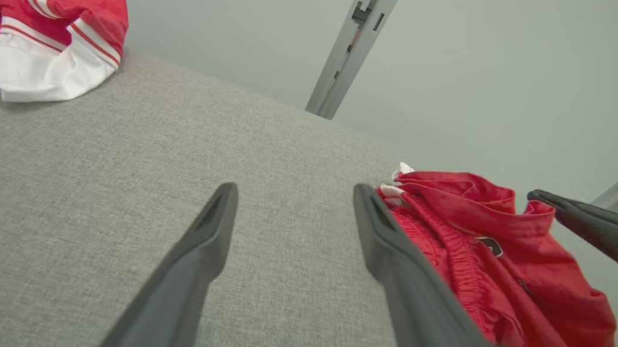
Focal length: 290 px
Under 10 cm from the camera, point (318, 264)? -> no
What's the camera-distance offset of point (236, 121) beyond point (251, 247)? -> roughly 11.0 cm
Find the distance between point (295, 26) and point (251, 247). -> roughly 55.1 cm
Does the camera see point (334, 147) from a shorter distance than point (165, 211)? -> no
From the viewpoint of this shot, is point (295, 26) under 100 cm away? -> yes
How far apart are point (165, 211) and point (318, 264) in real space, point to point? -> roughly 11.2 cm
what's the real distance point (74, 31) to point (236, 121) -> roughly 15.9 cm
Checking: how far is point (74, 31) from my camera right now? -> roughly 22.4 cm
